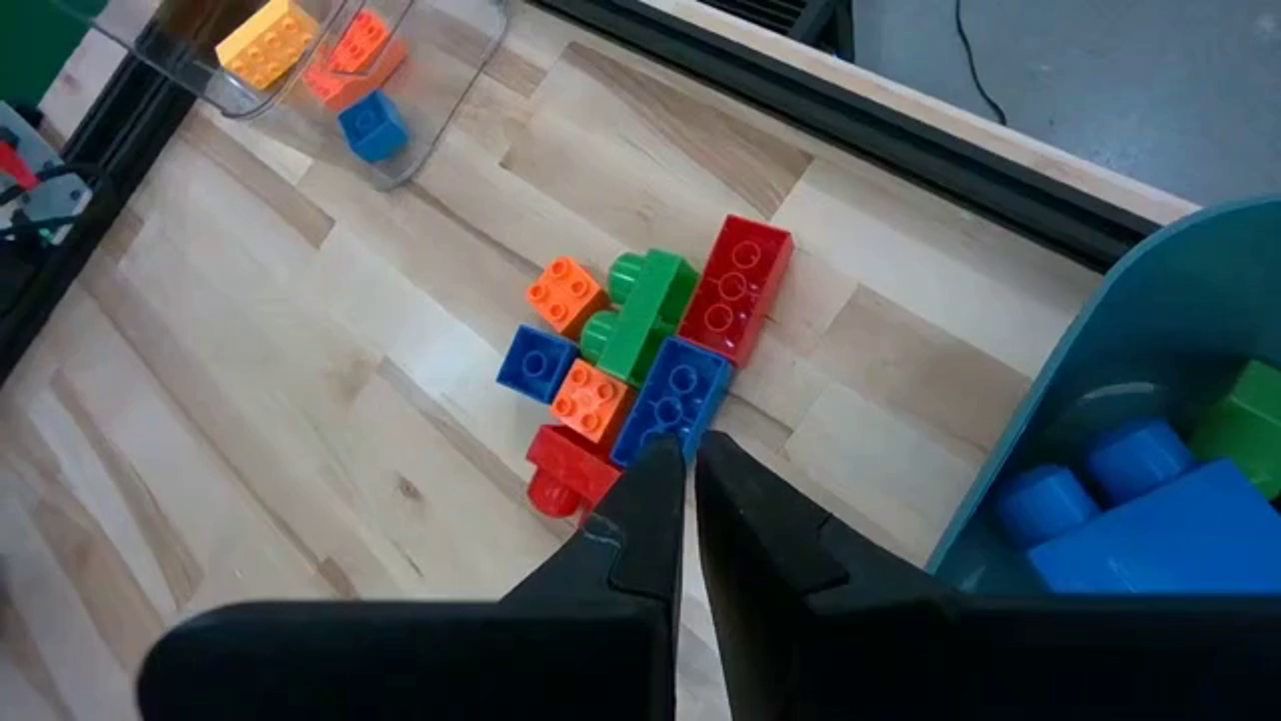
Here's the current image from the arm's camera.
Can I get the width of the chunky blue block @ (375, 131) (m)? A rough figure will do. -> 0.04 m.
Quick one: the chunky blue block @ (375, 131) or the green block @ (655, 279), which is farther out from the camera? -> The chunky blue block.
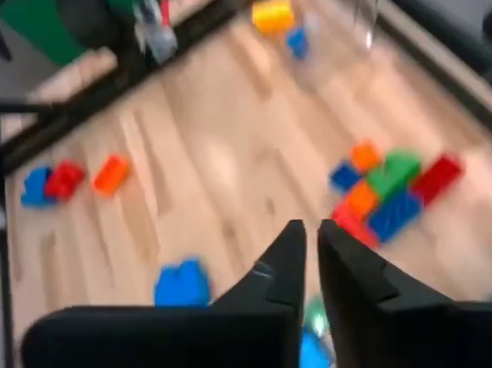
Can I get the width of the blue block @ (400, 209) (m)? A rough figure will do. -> 0.03 m.
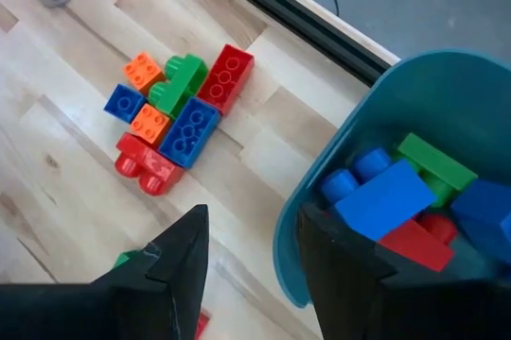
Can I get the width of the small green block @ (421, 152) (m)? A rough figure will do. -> 0.02 m.
